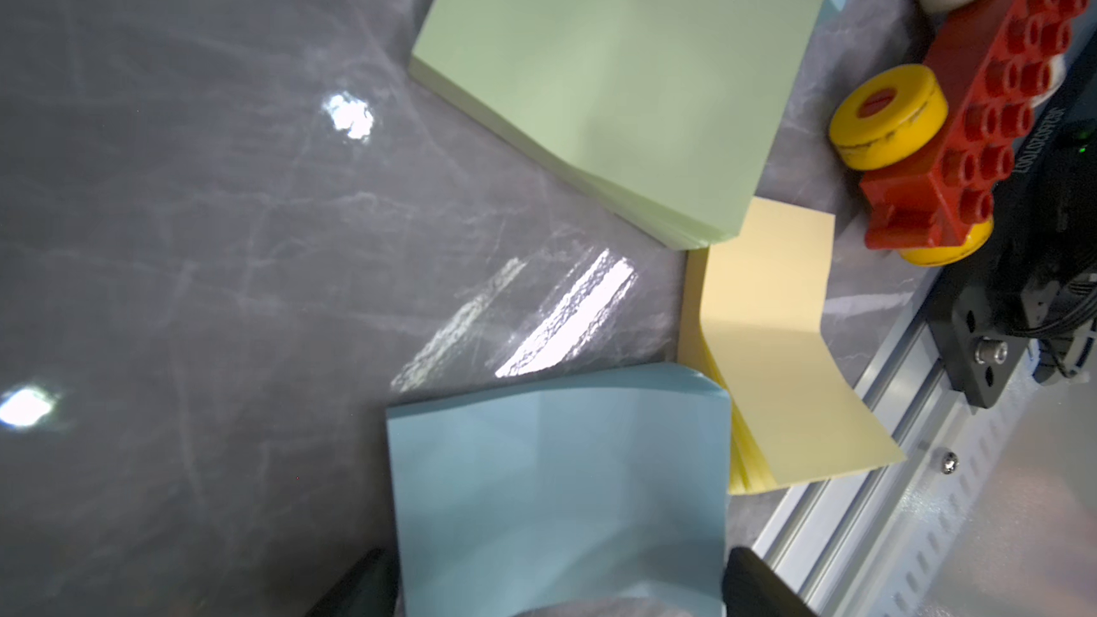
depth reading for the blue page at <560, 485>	0.099 meters
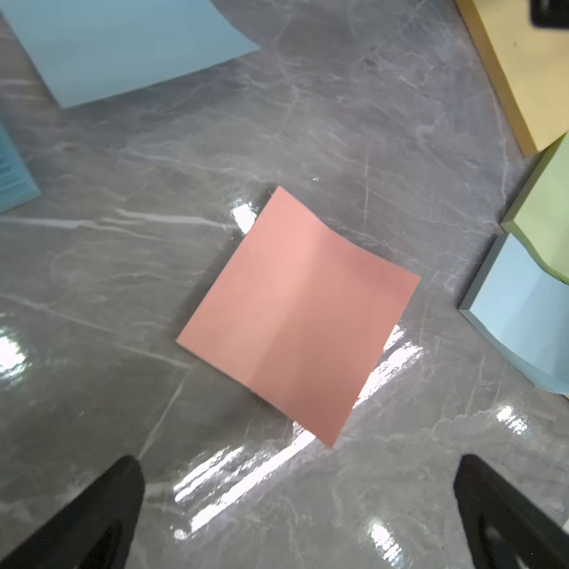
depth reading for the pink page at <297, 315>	0.148 meters
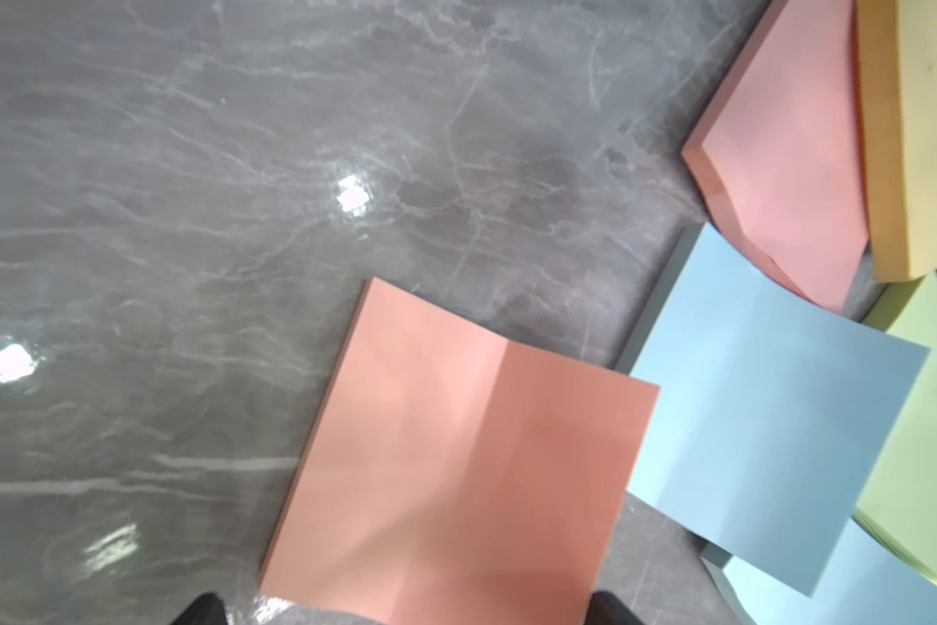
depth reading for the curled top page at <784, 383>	0.140 meters
